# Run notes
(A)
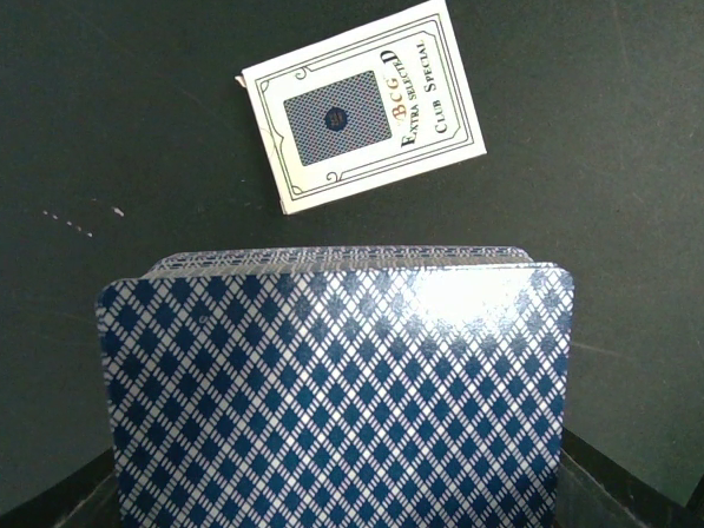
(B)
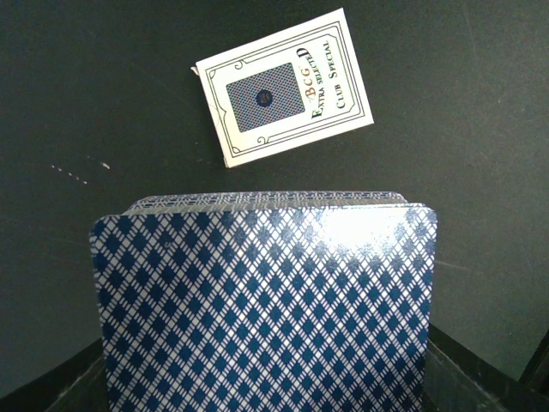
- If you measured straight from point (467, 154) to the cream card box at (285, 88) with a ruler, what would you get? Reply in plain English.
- The vector from point (467, 154) to the cream card box at (285, 88) has a length of 116 millimeters.
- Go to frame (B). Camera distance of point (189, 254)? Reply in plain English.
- Along the camera's viewing axis, point (189, 254) is 72 millimeters out.
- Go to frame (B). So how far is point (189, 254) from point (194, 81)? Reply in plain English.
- Measured in 3D, the distance from point (189, 254) to point (194, 81) is 175 millimeters.
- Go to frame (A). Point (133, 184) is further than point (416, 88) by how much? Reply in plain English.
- Seen from the camera, point (133, 184) lies further off than point (416, 88) by about 42 millimeters.
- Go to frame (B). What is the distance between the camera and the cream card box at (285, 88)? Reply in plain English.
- The estimated depth of the cream card box at (285, 88) from the camera is 191 millimeters.
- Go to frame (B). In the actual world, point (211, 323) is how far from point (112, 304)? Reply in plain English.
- The distance separating point (211, 323) and point (112, 304) is roughly 22 millimeters.
